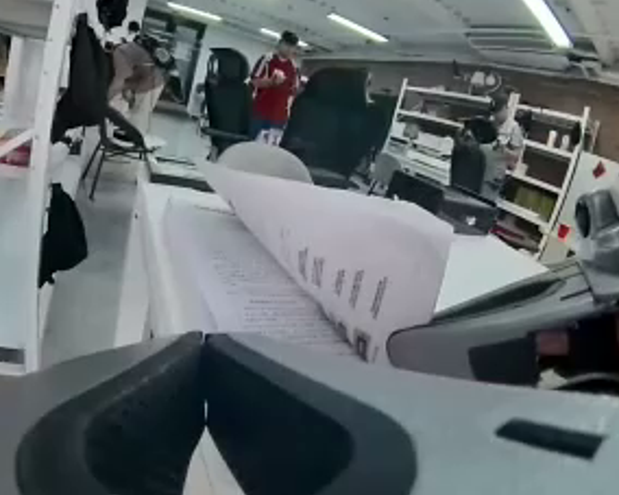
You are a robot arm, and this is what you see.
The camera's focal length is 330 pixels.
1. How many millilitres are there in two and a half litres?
There are 2,500 millilitres in two and a half litres.
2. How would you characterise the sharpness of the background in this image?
Soft and somewhat blurry
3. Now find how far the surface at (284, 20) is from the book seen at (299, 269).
507.6 cm
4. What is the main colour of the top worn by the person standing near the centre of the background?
Red
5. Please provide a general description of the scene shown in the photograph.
The photograph shows an indoor workspace with desks, office chairs, shelving units and several people in the background. In the foreground, dark gripper jaws are positioned in front of printed pages, one of which is lifted and curling over.
